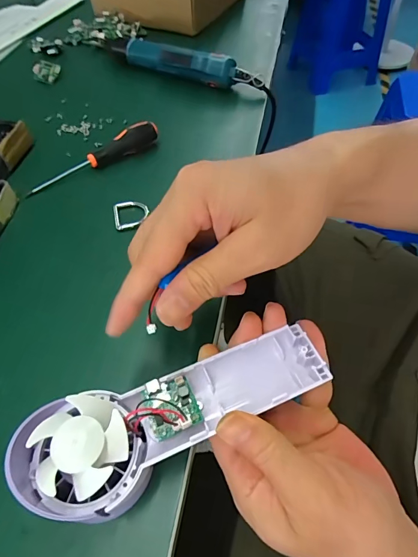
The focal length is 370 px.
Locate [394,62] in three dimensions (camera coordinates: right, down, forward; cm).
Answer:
(108.7, -126.6, 213.5)

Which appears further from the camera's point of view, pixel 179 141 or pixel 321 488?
pixel 179 141

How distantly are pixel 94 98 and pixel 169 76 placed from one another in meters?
0.105

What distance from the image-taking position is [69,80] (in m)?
0.489

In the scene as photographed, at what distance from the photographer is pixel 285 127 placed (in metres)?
2.107

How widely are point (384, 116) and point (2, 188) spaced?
3.564 ft

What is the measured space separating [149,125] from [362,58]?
2142 mm

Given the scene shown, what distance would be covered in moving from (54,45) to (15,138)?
25.3 centimetres

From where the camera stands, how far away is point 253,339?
227 mm

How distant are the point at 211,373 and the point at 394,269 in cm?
35.7

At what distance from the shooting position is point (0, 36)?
580 mm

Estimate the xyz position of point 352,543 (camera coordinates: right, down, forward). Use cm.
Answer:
(7.0, 13.0, 17.9)

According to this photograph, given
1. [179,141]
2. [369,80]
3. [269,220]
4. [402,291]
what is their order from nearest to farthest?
[269,220] < [179,141] < [402,291] < [369,80]

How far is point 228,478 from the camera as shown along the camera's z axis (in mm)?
214

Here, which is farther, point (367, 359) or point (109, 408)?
point (367, 359)

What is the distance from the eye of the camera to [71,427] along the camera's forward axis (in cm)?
18.2

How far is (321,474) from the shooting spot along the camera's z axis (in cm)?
19.1

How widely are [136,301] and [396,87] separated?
1.175m

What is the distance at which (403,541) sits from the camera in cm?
19.9

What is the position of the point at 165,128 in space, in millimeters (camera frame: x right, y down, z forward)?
(-51, -177, 432)

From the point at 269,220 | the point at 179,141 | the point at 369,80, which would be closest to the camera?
the point at 269,220

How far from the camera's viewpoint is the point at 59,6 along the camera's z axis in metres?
0.675

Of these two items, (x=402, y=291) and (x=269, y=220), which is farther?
(x=402, y=291)
